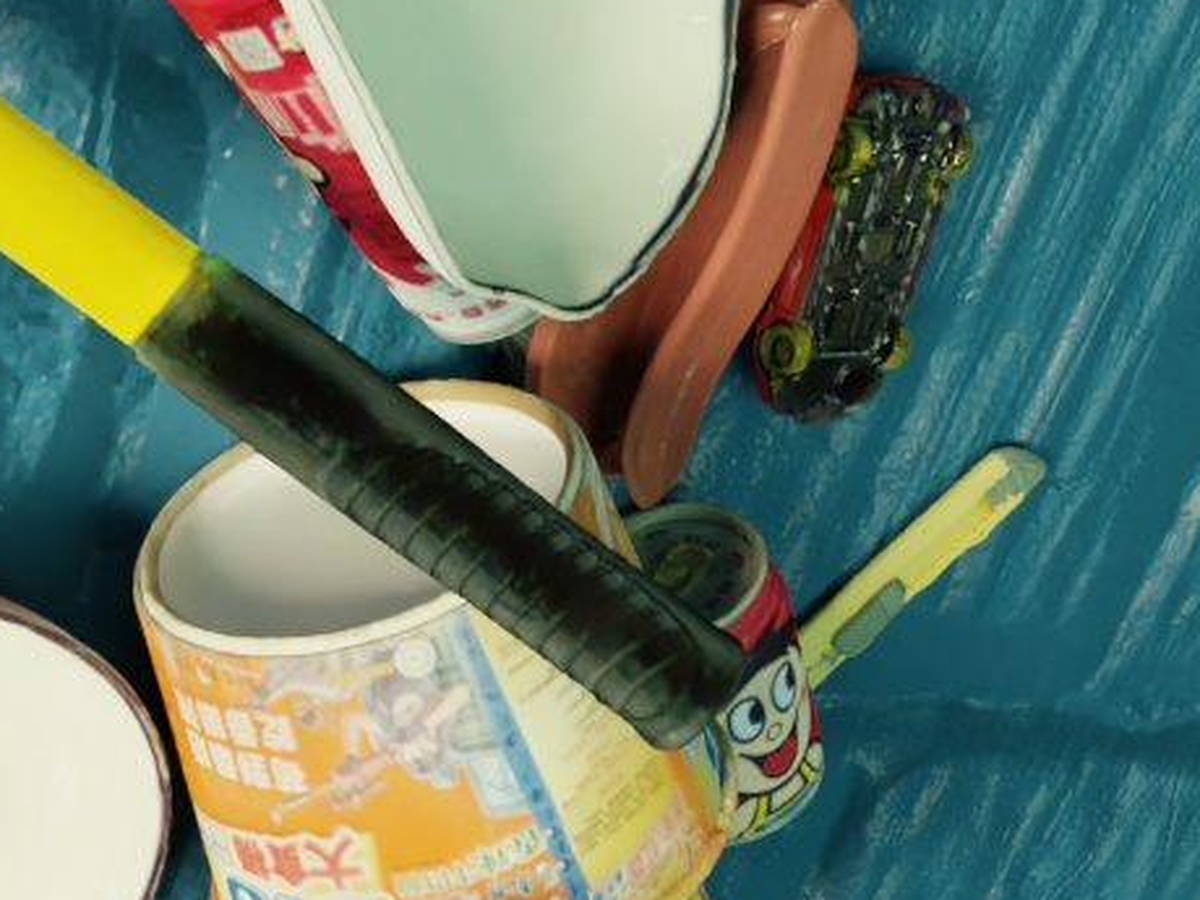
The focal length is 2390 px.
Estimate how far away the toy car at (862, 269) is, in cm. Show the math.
Edges: (939, 85), (798, 424)
Real span ~ 10.9 cm
Span in pixels = sqrt((939 - 798)**2 + (424 - 85)**2) = 367 px
Distance = focal length * real span / span in pixels = 2390 * 10.9 / 367 = 71.0 cm
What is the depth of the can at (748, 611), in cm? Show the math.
Edges: (683, 502), (786, 825)
Real span ~ 10.5 cm
Span in pixels = sqrt((786 - 683)**2 + (825 - 502)**2) = 339 px
Distance = focal length * real span / span in pixels = 2390 * 10.5 / 339 = 74.0 cm
